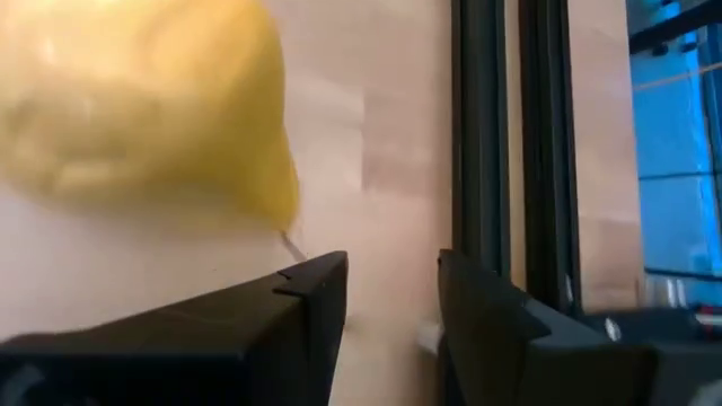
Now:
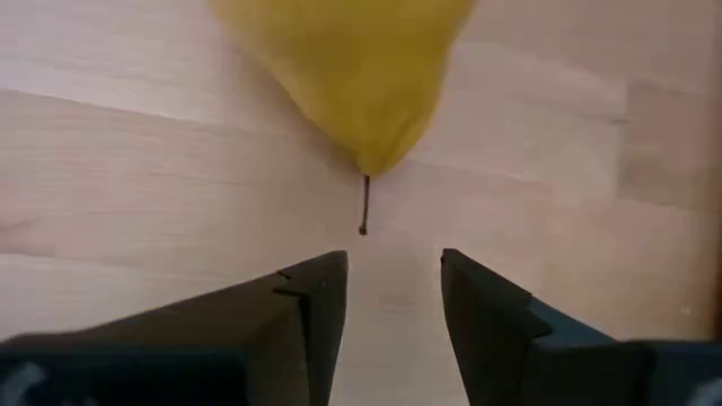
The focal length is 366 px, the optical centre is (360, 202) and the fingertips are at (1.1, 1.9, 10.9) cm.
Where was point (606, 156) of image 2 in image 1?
[351, 155]
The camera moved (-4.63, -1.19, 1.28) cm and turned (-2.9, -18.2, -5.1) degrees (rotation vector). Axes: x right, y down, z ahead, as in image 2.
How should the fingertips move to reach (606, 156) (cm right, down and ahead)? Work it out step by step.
Match in image 1: (351, 155)
Lens distortion: small
Without the rotation = (351, 155) rotated by (2.9, 18.2, 5.1) degrees = (476, 138)
Parallax in x = 476 - 606 = -130 px
Pixels from centre = 476 - 360 = 116 px
Depth = (focal length * move right - pixels from centre * move ahead) / parallax = (366 * (-4.63) - 116 * 1.28) / (-130) = (-1694.58 - 148.48) / (-130) = -1843.06 / (-130) = 14.2 cm
Right of the camera: about 9.7 cm
Down from the camera: about -1.8 cm
From the fingertips = (right, down, depth) - fingertips = (9.7, -1.8, 14.2) - (1.1, 1.9, 10.9) = (8.6, -3.7, 3.3) cm
Between the fingers? no
